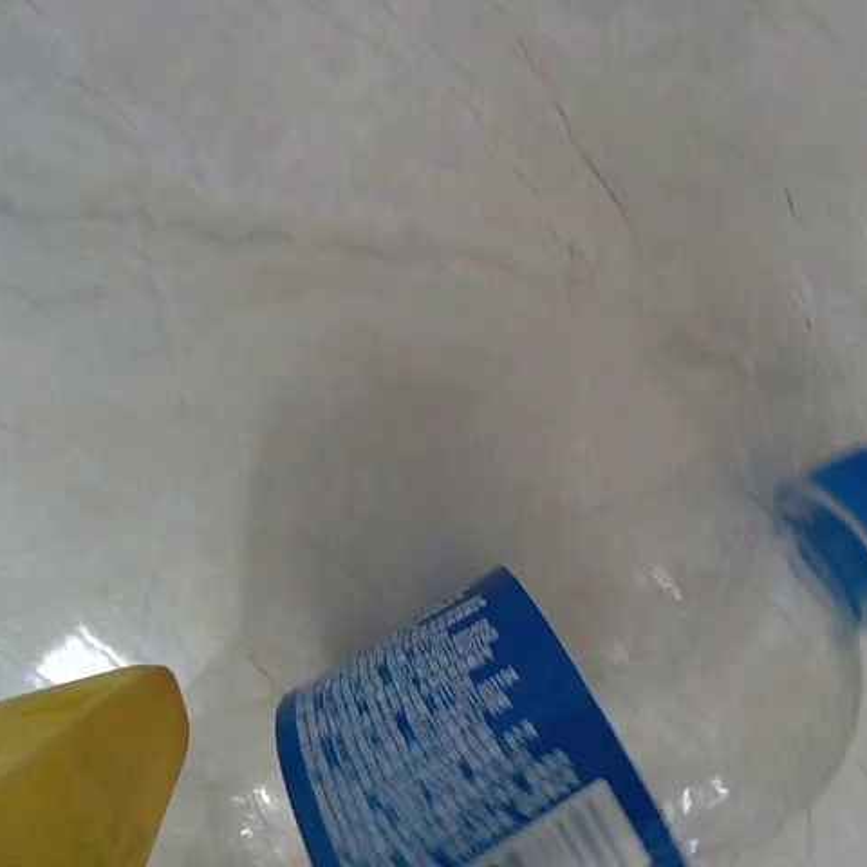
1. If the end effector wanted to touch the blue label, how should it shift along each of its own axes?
1.0 cm to the left, 0.2 cm down and 0.4 cm back.
